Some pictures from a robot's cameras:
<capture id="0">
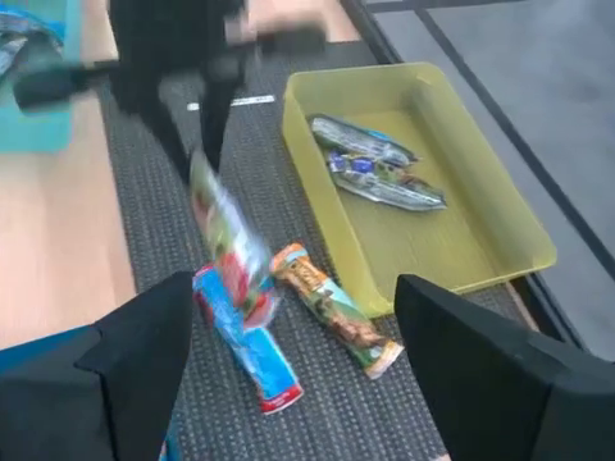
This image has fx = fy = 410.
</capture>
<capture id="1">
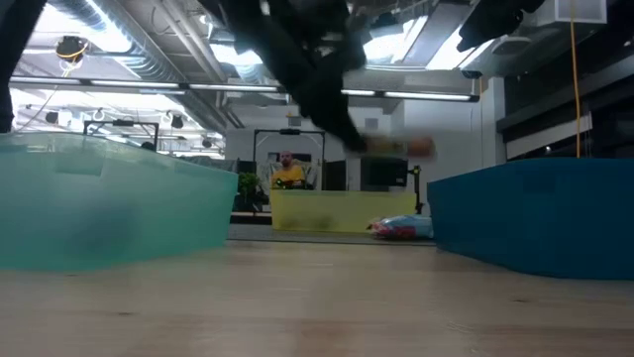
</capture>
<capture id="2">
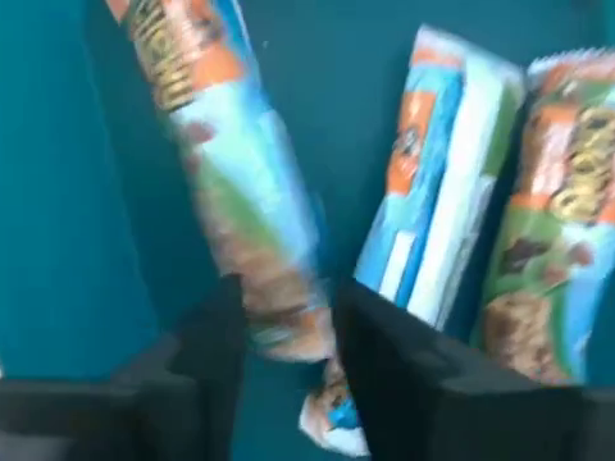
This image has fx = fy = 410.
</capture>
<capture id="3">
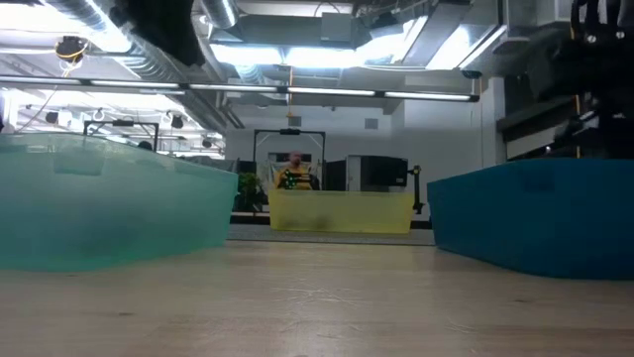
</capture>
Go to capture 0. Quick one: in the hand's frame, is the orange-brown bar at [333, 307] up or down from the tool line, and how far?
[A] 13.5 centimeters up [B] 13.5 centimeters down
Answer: B
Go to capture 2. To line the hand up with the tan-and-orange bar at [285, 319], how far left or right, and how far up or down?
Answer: 0.2 centimeters to the left / 0.9 centimeters down
